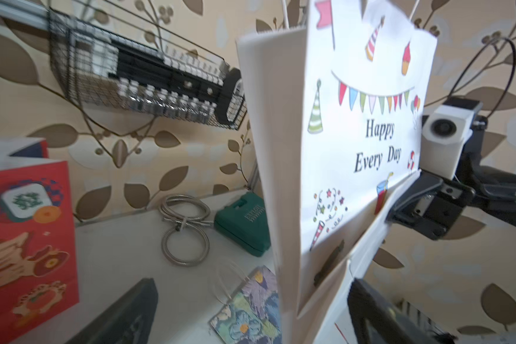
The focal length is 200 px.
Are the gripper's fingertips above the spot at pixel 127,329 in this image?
Yes
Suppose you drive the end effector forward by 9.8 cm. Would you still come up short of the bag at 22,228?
Yes
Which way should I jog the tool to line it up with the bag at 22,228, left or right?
left
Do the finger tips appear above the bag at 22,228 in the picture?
No
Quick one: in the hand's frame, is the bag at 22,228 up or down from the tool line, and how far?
8.0 cm down
